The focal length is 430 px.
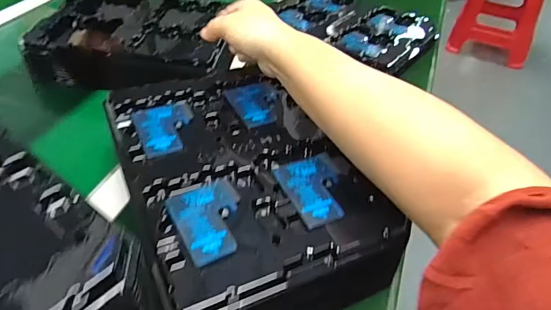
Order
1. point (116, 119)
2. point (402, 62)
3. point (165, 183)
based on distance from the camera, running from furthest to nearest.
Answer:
point (402, 62)
point (116, 119)
point (165, 183)

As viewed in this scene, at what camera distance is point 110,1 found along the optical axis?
0.737 m

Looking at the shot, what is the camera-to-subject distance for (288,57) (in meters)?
0.378

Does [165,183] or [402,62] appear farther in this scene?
[402,62]

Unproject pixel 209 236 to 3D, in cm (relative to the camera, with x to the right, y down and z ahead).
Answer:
(-5.3, 6.5, 34.2)

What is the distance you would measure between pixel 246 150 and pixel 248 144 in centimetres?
1.1

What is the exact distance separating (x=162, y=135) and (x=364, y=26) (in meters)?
0.491

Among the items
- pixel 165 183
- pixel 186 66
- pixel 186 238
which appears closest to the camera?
pixel 186 238

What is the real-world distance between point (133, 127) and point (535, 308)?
0.376m

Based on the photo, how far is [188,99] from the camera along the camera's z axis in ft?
1.581

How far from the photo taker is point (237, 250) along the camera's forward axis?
0.334 m

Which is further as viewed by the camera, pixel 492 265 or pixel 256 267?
pixel 256 267

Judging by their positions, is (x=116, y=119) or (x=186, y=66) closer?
(x=116, y=119)

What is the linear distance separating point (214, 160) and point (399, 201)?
17.2cm

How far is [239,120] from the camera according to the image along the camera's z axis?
17.95 inches

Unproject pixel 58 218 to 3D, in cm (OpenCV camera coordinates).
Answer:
(-12.4, 3.6, 24.3)

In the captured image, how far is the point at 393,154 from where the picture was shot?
31.3 cm

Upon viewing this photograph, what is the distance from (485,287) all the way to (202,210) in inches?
8.63

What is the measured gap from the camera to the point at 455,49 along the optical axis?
2.486 m

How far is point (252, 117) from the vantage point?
0.460m

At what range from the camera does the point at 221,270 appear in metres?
0.321

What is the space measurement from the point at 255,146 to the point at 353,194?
0.107 meters

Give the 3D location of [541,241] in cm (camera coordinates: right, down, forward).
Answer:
(14.2, 4.6, 22.8)
